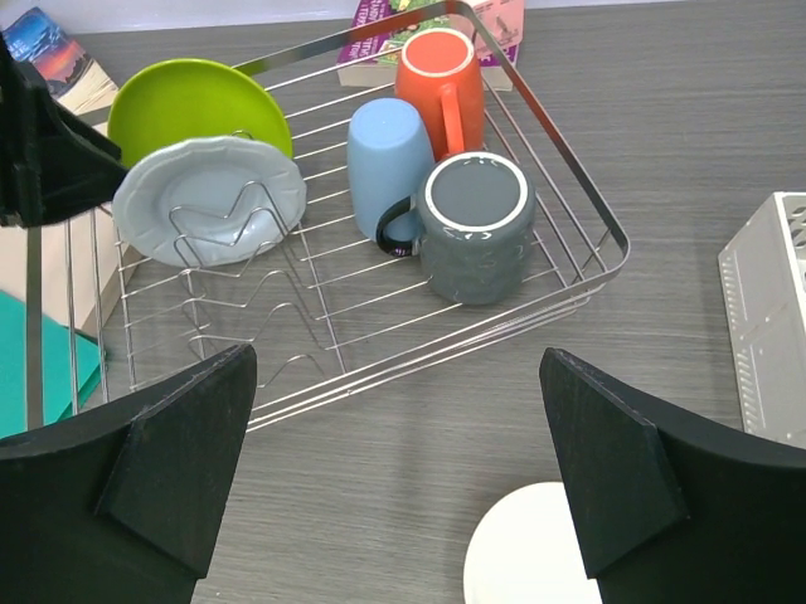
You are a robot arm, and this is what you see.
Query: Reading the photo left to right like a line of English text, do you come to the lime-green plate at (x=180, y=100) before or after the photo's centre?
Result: Before.
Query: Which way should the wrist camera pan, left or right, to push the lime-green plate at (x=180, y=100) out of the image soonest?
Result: Right.
